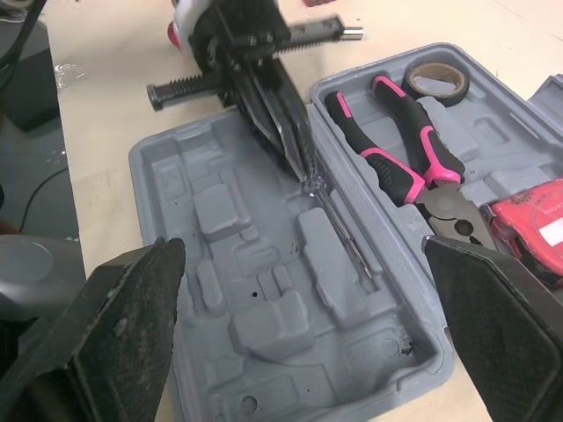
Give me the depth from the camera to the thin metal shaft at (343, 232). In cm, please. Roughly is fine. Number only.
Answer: 18
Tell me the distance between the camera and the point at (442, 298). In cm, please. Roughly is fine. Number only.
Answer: 9
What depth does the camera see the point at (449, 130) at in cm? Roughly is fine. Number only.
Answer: 22
